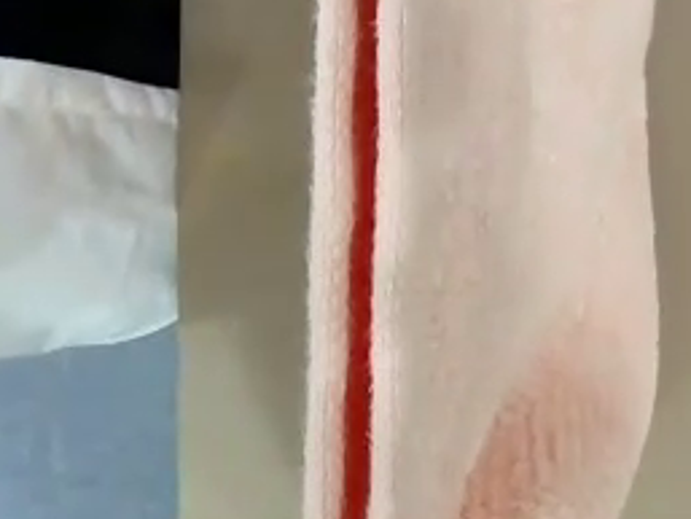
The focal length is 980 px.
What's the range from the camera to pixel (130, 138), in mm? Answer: 592mm.
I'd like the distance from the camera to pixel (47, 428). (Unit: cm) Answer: 181.1cm.
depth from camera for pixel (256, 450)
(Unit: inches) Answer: 24.2in.
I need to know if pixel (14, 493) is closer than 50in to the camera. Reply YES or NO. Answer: NO.
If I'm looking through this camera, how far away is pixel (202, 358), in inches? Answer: 24.7in.
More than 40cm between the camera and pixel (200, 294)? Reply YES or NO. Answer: YES.
